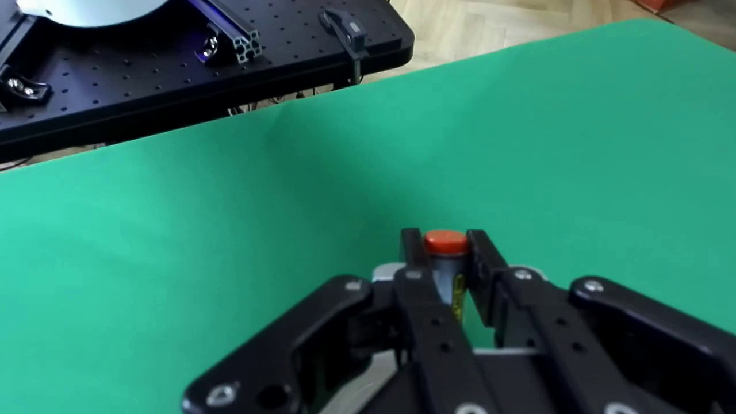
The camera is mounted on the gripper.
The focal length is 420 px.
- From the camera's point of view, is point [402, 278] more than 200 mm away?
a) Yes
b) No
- b) No
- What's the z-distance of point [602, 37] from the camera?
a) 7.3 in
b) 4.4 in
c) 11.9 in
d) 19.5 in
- d) 19.5 in
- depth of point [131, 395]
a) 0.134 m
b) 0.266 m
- b) 0.266 m
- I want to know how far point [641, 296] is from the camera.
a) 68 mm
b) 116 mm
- b) 116 mm
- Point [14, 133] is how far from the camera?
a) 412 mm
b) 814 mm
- a) 412 mm
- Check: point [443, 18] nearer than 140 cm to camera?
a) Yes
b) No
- b) No
